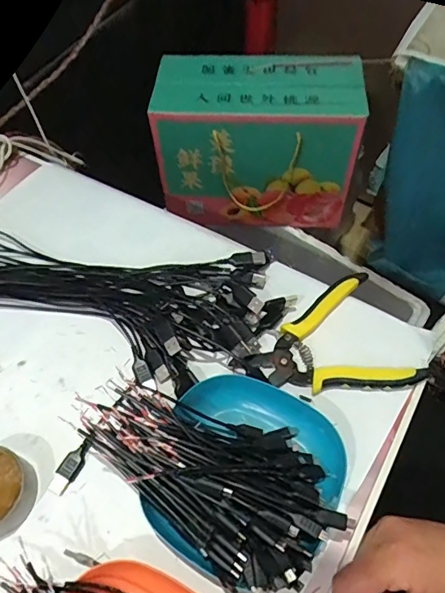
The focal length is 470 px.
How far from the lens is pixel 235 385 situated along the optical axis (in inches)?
15.39

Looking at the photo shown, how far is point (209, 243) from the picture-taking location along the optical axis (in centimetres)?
50.6

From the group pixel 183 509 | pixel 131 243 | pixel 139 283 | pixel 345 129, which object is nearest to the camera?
pixel 183 509

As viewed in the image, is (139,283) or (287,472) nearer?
(287,472)

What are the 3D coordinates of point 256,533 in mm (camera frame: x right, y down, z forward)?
(23, 159, 313)

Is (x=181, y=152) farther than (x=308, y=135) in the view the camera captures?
Yes

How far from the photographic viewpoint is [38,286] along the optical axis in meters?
0.479

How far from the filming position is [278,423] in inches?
15.21

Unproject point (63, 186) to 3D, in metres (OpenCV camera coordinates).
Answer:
(-0.190, -0.131, 0.558)

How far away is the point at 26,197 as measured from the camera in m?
0.548

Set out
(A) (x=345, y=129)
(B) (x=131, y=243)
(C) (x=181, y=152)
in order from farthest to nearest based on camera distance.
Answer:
(C) (x=181, y=152)
(A) (x=345, y=129)
(B) (x=131, y=243)

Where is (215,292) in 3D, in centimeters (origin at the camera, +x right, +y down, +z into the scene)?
(-0.7, -0.4, 45.1)

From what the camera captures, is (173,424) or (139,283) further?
(139,283)

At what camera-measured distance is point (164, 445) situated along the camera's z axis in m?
0.348

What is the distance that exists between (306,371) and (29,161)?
0.434 meters

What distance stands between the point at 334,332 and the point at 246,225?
46.4 cm

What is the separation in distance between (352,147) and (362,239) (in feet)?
1.430

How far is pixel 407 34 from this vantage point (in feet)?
2.128

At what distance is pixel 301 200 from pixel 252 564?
2.022 feet

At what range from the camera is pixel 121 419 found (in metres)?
0.357

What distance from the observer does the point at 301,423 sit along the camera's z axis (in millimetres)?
378

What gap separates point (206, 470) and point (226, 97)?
1.851 ft

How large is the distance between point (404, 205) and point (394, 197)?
0.023 metres
